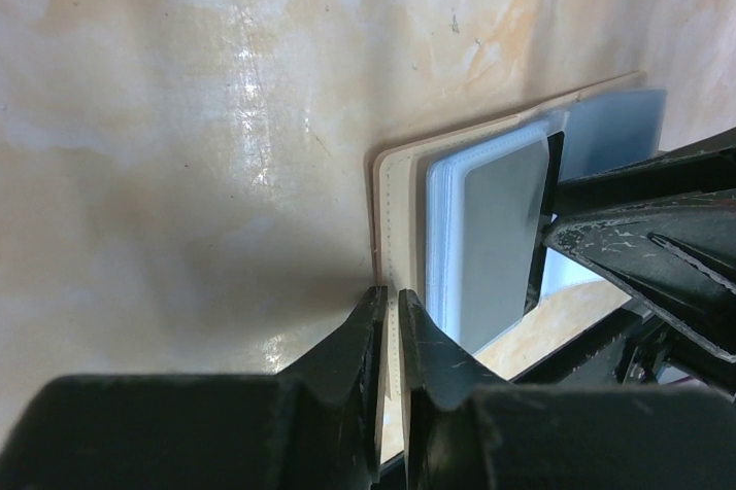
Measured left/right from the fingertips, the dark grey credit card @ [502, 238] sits 43 millimetres to the right.
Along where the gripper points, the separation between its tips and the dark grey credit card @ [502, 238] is 31 millimetres.
